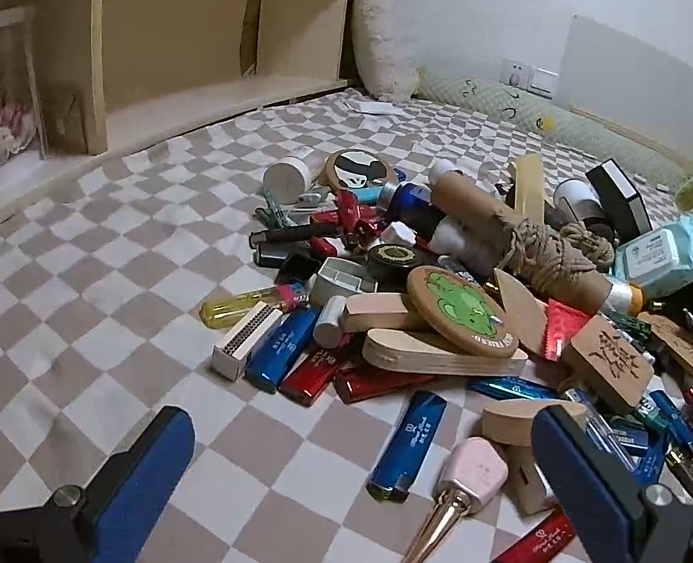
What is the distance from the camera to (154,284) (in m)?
0.279

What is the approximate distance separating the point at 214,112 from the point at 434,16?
847 millimetres

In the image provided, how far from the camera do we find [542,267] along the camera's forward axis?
1.069ft

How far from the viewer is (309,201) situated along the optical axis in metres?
0.392

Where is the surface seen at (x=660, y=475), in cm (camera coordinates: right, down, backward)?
(22.9, 14.0, -20.0)

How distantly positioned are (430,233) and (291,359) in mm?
219

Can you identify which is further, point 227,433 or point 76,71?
point 76,71

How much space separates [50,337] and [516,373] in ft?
1.090

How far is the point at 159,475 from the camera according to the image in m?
0.084

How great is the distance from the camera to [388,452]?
20.8 cm

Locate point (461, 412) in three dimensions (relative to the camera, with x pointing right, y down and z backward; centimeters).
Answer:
(7.5, 8.6, -24.6)

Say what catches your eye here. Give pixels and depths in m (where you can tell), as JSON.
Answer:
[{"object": "gold cap", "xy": [456, 501], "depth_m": 0.178}, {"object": "rope-wrapped cardboard tube", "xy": [521, 239]}, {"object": "round green coaster", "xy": [462, 311], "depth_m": 0.274}, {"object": "blue lighter", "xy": [408, 445], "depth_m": 0.210}]

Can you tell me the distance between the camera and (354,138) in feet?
2.081

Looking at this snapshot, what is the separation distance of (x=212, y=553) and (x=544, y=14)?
1.347m

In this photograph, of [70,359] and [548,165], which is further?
[548,165]

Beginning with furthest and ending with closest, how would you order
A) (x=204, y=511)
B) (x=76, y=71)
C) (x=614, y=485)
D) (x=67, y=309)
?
1. (x=76, y=71)
2. (x=67, y=309)
3. (x=204, y=511)
4. (x=614, y=485)

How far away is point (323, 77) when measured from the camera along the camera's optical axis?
0.935 metres

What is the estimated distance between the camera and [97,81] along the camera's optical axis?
0.354m
